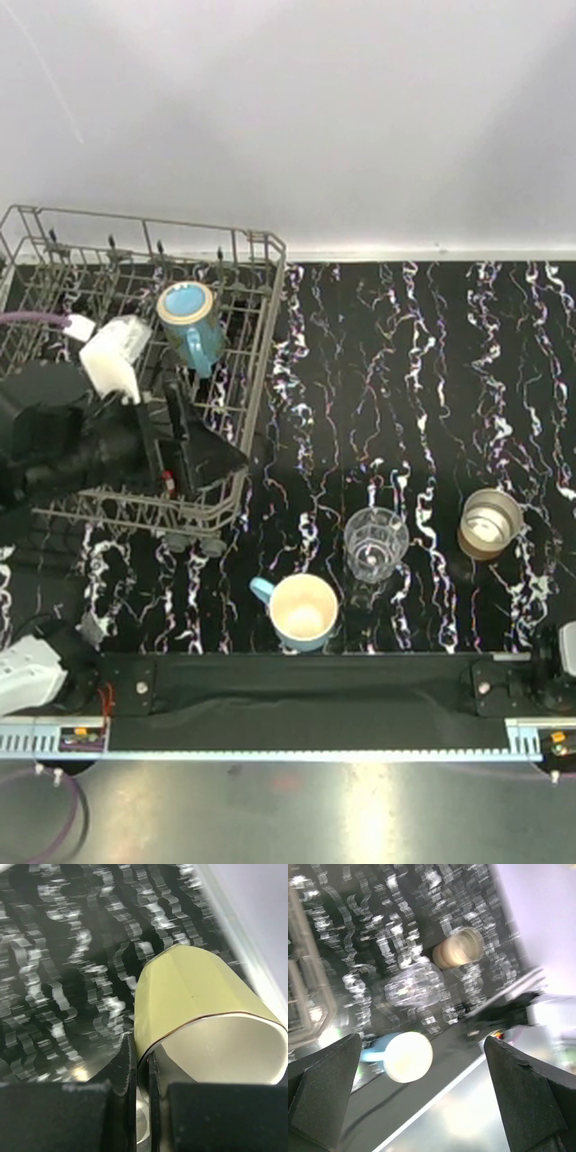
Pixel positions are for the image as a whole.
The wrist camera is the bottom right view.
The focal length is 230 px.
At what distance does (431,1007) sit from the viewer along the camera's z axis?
554mm

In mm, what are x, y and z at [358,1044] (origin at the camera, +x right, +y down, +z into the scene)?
(-47, 24, 148)

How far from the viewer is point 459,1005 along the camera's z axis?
60.6cm

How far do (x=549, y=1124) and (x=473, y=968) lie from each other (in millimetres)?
592

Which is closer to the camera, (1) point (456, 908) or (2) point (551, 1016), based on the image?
(2) point (551, 1016)

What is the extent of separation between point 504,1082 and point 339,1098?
8.3cm

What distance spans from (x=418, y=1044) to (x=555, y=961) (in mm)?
614

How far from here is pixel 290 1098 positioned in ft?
0.233

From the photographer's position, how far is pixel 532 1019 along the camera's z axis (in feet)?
1.734

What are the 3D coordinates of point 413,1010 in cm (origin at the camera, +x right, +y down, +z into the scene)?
(-4.3, 0.6, 52.4)

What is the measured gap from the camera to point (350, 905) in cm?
46.1

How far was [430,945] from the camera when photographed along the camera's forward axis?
567 millimetres

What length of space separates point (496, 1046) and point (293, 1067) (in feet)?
0.328

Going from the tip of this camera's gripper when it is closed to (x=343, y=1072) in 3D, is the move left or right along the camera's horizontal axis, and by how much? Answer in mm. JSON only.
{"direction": "left", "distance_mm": 40}

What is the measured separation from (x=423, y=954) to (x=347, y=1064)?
457 millimetres

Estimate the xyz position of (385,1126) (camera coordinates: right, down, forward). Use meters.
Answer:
(-0.094, 0.236, 0.459)

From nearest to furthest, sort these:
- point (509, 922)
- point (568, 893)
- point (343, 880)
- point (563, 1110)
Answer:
point (563, 1110) → point (343, 880) → point (568, 893) → point (509, 922)

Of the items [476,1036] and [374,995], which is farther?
[476,1036]

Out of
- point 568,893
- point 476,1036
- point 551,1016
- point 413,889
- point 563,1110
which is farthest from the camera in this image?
point 568,893

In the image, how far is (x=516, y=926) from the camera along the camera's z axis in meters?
0.781

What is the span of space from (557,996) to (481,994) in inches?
7.60

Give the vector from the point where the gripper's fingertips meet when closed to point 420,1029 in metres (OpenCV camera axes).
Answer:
(-0.019, 0.029, 0.382)

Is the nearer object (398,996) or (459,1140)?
(398,996)

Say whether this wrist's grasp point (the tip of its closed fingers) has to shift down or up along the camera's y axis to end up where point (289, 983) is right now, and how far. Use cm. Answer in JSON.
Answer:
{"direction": "up", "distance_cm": 6.3}

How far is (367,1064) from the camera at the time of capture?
0.453m

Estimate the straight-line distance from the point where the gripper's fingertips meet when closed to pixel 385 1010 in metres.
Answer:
0.349

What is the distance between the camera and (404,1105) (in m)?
0.486
